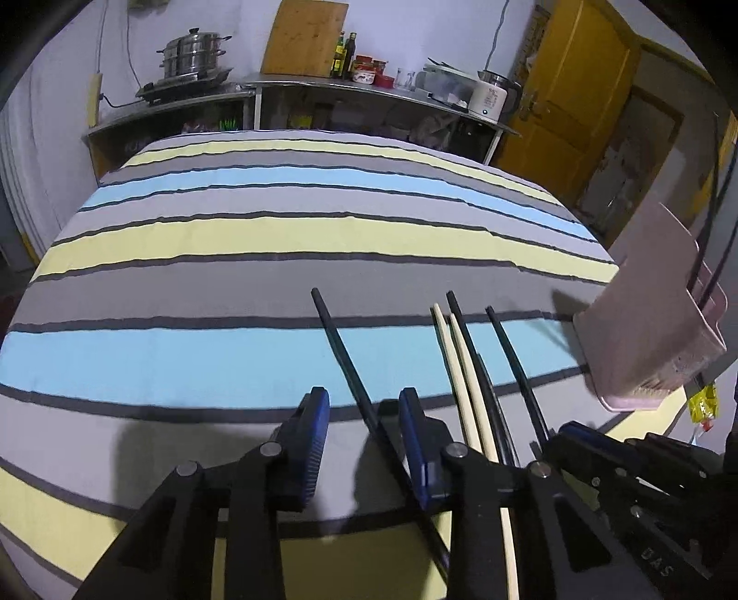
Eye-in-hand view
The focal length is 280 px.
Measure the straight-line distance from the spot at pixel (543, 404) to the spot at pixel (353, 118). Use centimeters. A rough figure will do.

~141 centimeters

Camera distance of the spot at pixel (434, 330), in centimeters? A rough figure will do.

~16 centimeters

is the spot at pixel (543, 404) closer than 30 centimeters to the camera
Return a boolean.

True

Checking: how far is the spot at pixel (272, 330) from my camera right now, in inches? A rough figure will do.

~6 inches

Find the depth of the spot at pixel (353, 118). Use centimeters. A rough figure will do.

~110 centimeters

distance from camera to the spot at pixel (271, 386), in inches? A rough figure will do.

~5 inches

